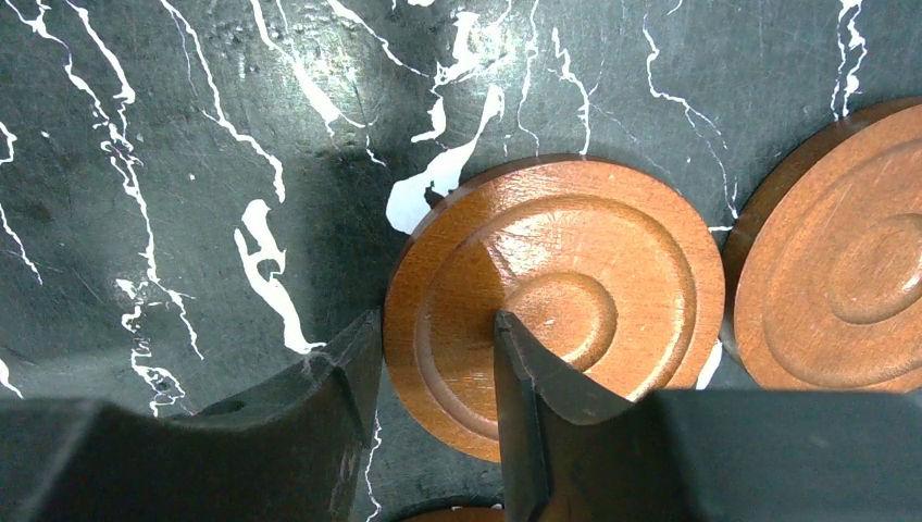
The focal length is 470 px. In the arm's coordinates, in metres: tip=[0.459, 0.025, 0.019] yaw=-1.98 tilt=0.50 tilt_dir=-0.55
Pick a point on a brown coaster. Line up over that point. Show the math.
Brown coaster: pixel (824, 241)
Where the gripper would land: (437, 321)
Error right in the picture: about 0.125 m
Error up in the picture: about 0.023 m
Picture right, in the arm's axes = (cos(yaw), sin(yaw)) = (cos(-1.98), sin(-1.98)) = (-0.398, -0.917)
Picture up, in the arm's axes = (-sin(yaw), cos(yaw)) = (0.917, -0.398)
Move = error right * picture right + error up * picture up = 0.125 * (-0.398, -0.917) + 0.023 * (0.917, -0.398) = (-0.029, -0.124) m
Goal = tip + move = (0.459, 0.025) + (-0.029, -0.124) = (0.430, -0.099) m
Distance to move = sqrt((-0.029)^2 + (-0.124)^2) = 0.127 m
Lined up before moving (within 0.02 m)? 0.127 >= 0.02, so no
